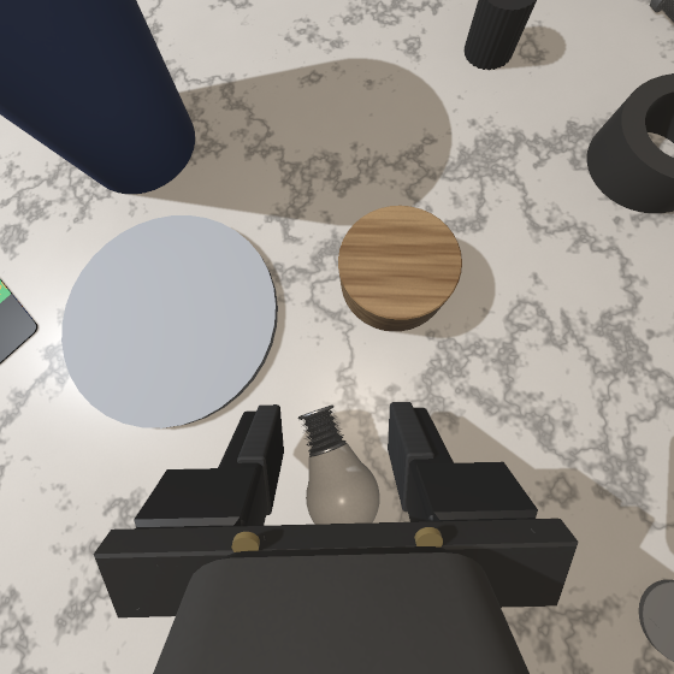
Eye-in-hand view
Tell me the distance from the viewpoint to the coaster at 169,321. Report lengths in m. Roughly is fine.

0.13

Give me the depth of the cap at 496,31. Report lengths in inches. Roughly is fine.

5

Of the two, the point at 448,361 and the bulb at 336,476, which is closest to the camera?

bulb at 336,476

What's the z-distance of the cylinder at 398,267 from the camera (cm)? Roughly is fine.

11

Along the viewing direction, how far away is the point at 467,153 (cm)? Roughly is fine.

14

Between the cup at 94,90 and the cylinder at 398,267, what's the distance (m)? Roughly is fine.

0.12

